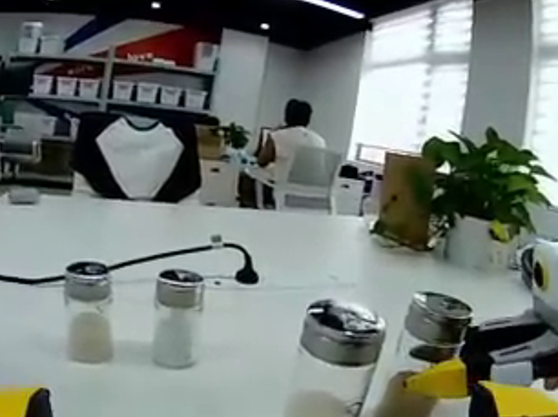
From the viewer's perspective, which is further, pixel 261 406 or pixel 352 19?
pixel 352 19

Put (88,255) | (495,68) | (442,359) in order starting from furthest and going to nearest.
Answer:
1. (495,68)
2. (88,255)
3. (442,359)

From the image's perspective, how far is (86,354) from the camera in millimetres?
305

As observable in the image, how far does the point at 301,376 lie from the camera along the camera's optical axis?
0.229 meters

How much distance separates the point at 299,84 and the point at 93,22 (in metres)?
3.103

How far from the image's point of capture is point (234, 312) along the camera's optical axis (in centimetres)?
47.5

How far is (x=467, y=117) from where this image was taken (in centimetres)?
277.1

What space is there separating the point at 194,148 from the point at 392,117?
9.511 ft

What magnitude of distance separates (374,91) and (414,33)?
33.04 inches

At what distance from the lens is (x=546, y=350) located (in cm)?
21.0

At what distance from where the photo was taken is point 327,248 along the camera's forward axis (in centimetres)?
86.9

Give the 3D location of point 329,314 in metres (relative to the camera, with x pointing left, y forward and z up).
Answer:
(-0.032, 0.236, -0.067)

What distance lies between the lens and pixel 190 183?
1.325 metres

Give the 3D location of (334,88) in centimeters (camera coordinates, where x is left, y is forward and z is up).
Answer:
(-72.8, 479.8, 156.8)

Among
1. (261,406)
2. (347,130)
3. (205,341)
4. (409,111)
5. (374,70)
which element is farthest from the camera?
(347,130)

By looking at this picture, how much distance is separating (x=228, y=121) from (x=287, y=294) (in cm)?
468.6

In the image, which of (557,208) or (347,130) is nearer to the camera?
(557,208)

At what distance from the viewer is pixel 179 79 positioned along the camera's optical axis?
476.7 cm

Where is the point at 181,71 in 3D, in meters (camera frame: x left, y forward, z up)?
(1.276, 4.746, 1.821)

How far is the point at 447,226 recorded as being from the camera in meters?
0.962

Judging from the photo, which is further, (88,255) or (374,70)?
(374,70)

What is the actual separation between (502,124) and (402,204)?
6.727 feet

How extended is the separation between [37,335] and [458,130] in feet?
10.622
